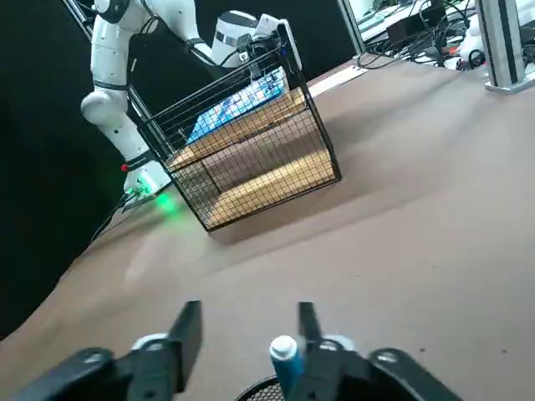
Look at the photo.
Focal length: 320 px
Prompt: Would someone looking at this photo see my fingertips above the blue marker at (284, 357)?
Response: Yes.

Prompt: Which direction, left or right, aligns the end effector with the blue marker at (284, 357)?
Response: From what I can see, right.

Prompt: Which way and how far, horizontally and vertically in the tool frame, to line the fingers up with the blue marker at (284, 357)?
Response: Move the gripper 1.7 cm right and 2.6 cm down.

